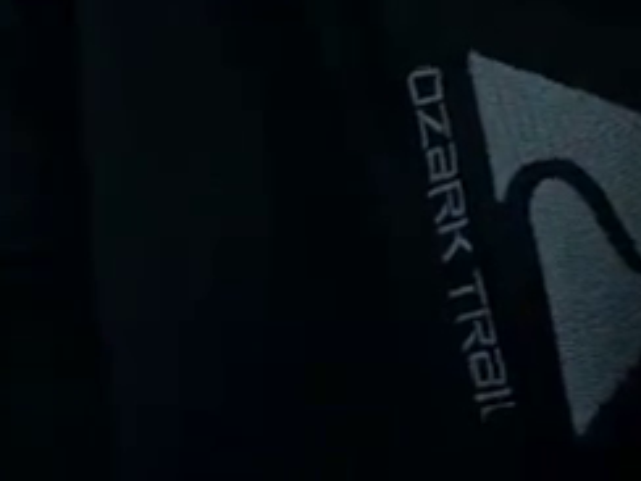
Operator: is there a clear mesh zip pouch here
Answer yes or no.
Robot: no
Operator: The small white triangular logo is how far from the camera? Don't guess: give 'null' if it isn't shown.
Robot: 14.7cm
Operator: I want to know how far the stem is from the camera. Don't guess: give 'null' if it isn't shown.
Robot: null
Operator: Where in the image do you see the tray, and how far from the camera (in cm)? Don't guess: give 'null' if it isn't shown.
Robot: null
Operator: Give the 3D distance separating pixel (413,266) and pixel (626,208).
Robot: 4.0cm
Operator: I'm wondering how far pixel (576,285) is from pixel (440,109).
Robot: 4.1cm
